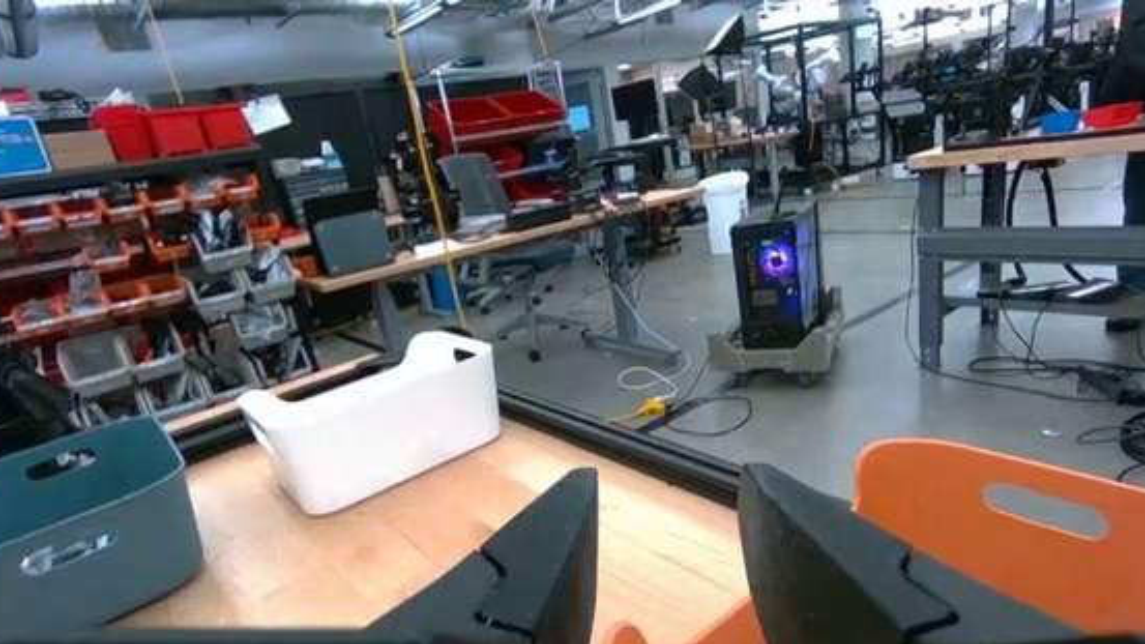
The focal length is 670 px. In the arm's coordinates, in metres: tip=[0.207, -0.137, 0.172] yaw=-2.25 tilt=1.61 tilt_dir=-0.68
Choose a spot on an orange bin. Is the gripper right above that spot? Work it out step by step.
Orange bin: pixel (1057, 541)
Spot straight below the gripper: below the picture
Offset right in the picture ≈ 0.158 m
Offset up in the picture ≈ 0.146 m
Picture right, in the arm's axes = (cos(yaw), sin(yaw)) = (cos(-2.25), sin(-2.25)) = (-0.628, -0.778)
Picture up, in the arm's axes = (-sin(yaw), cos(yaw)) = (0.778, -0.628)
Move = offset right · picture right + offset up · picture up = 0.158 · (-0.628, -0.778) + 0.146 · (0.778, -0.628) = (0.014, -0.215) m
Goal = tip + move = (0.207, -0.137) + (0.014, -0.215) = (0.221, -0.352) m
Distance to move = √(0.014² + (-0.215)²) = 0.215 m
Lined up (within 0.02 m)? 0.215 ≥ 0.02, so no
